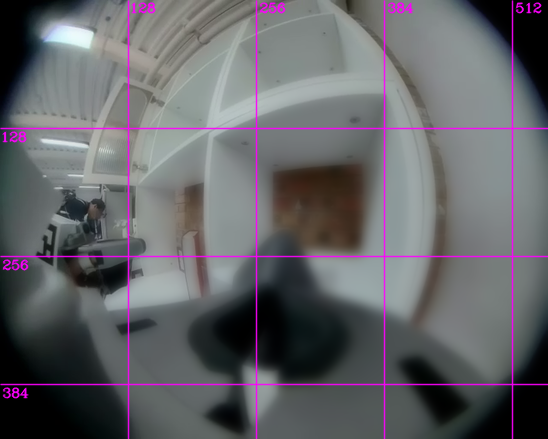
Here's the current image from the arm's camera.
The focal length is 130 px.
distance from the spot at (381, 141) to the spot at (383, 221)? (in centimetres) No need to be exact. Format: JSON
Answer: {"answer_cm": 11}
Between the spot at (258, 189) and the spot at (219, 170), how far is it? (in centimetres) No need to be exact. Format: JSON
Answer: {"answer_cm": 13}
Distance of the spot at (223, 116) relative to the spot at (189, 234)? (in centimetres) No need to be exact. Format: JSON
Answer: {"answer_cm": 45}
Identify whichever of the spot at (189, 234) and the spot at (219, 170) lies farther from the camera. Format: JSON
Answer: {"answer": "spot at (189, 234)"}
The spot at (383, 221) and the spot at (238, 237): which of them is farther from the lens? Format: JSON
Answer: {"answer": "spot at (238, 237)"}
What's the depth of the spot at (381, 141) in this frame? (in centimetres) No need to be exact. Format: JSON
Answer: {"answer_cm": 13}
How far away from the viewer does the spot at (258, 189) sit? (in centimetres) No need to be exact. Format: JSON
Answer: {"answer_cm": 32}
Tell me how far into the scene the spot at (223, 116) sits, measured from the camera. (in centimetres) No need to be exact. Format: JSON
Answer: {"answer_cm": 18}
